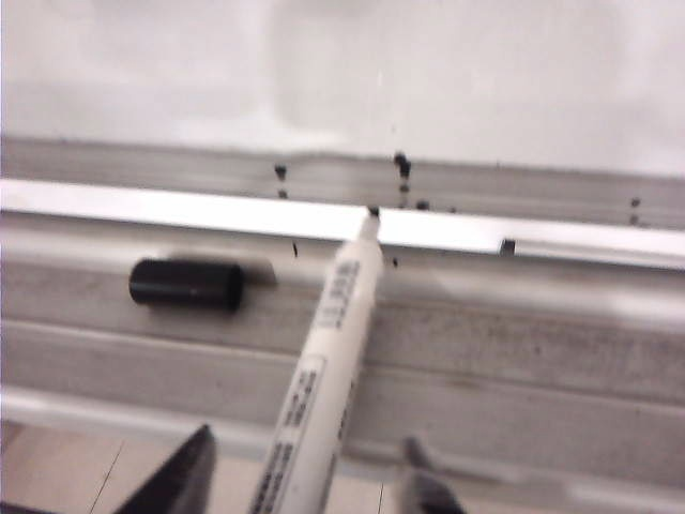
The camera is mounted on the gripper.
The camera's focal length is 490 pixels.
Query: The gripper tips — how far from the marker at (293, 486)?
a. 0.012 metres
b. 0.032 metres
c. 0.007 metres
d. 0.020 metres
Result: b.
